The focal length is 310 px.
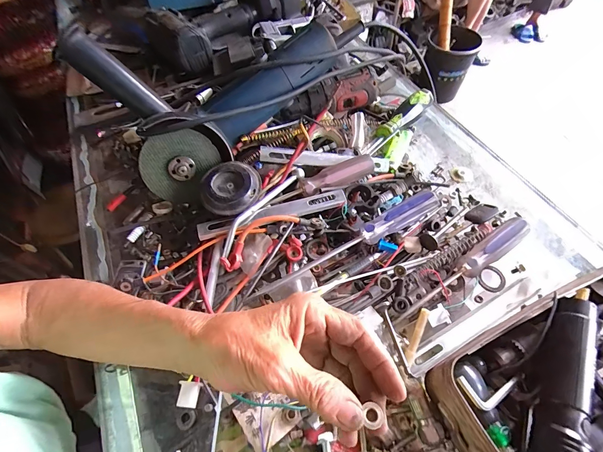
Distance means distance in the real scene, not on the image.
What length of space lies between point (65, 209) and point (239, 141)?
1.209 metres

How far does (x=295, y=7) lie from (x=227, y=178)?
1.451ft

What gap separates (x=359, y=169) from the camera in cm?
36.4

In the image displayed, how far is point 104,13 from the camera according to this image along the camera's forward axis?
2.356 ft

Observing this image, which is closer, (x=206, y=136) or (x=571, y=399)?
(x=571, y=399)

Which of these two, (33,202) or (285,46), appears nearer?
(285,46)

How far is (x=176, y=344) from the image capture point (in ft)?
0.708

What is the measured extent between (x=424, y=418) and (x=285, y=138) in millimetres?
338

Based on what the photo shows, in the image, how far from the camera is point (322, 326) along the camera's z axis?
206 mm

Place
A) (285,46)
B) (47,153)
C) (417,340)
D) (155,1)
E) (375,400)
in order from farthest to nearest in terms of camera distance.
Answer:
(47,153) → (155,1) → (285,46) → (417,340) → (375,400)

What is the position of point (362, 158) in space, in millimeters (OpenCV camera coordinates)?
(73, -80, 366)

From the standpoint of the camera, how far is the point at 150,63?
58.1 cm

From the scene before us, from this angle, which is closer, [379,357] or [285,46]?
[379,357]

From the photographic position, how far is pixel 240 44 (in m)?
0.512

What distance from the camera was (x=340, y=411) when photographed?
18.4cm

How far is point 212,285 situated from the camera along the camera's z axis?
0.316m

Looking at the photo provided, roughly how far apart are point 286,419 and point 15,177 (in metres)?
1.417

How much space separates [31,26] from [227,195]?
1510mm

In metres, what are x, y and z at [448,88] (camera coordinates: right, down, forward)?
(0.921, -0.863, 1.930)

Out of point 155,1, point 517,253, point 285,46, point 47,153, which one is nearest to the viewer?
point 517,253

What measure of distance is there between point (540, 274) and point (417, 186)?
6.35 inches

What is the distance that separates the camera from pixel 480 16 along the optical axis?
7.200 ft

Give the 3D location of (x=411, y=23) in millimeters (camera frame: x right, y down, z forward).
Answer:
(781, -1439, 2189)
